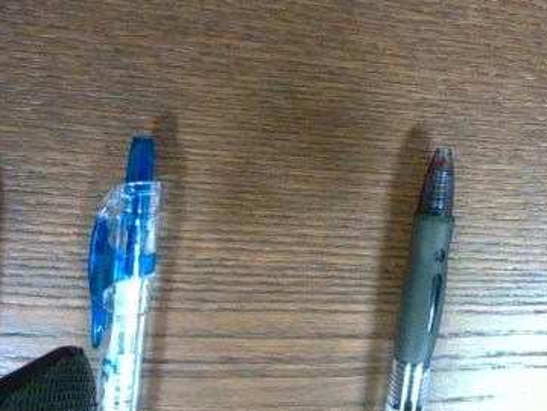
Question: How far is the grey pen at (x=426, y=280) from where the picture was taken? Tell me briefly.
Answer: I'd say 12.2cm.

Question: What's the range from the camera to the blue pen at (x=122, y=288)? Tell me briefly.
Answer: 12.4cm, roughly.

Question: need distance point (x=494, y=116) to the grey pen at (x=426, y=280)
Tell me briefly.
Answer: Best guess: 4.7cm.

